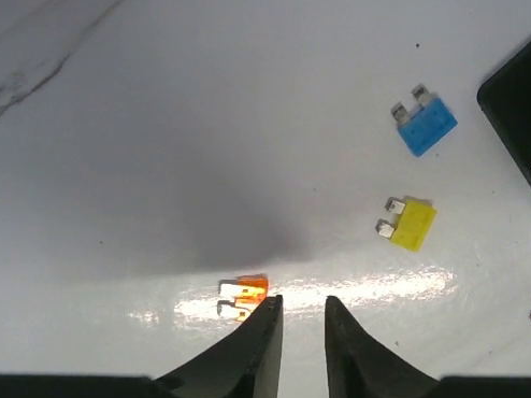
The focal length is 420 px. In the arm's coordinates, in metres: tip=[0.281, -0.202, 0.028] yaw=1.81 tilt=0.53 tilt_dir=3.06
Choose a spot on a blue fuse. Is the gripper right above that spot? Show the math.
Blue fuse: at (430, 122)
Where the gripper would land: (278, 277)
Gap right in the picture ≈ 0.057 m
Gap up in the picture ≈ 0.059 m
Picture right, in the arm's axes = (cos(yaw), sin(yaw)) = (cos(1.81), sin(1.81)) = (-0.237, 0.972)
Picture up, in the arm's axes = (-sin(yaw), cos(yaw)) = (-0.972, -0.237)
Move = gap right × picture right + gap up × picture up = 0.057 × (-0.237, 0.972) + 0.059 × (-0.972, -0.237) = (-0.071, 0.041) m
New position = tip + move = (0.281, -0.202) + (-0.071, 0.041) = (0.210, -0.161) m
Length of the move = √((-0.071)² + 0.041²) = 0.082 m
Lined up (within 0.02 m)? 0.082 ≥ 0.02, so no
